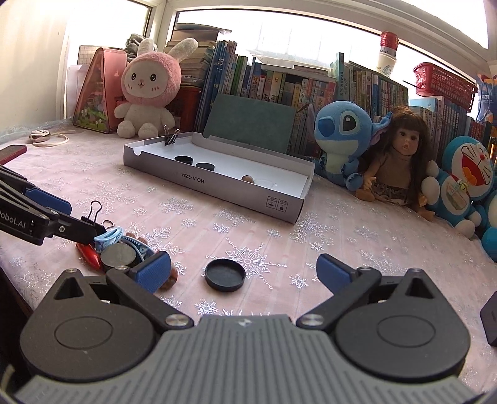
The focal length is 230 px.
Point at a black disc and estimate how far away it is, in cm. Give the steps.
Position in the image: (225, 275)
Edge pixels: (205, 274), (245, 276)
Apparent size = √((245 − 205)² + (276 − 274)²) = 40 px
Actual size ≈ 3.4 cm
Depth = focal length × actual size ÷ apparent size = 230 × 3.4 ÷ 40 = 19.6 cm
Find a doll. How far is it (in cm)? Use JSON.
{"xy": [397, 160], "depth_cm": 43.2}
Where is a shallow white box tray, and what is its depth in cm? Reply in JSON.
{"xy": [282, 177], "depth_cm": 43.9}
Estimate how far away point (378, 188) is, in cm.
45.4
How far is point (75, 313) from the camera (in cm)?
4.8
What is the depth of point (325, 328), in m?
0.054
